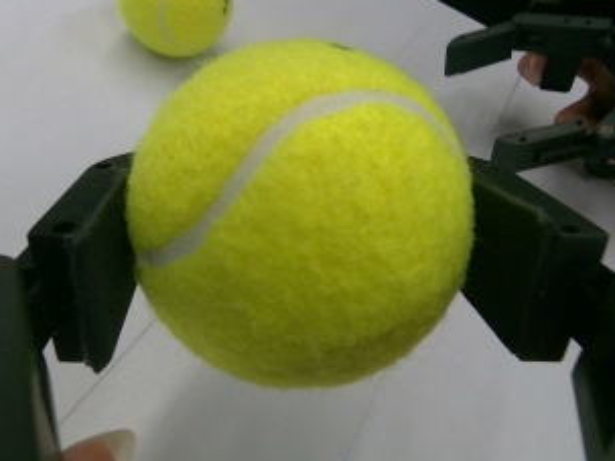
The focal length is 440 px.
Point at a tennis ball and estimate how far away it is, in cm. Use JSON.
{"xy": [301, 198], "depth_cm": 6.7}
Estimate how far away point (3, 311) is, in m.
0.06
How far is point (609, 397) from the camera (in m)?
0.07
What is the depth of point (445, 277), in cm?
7.5
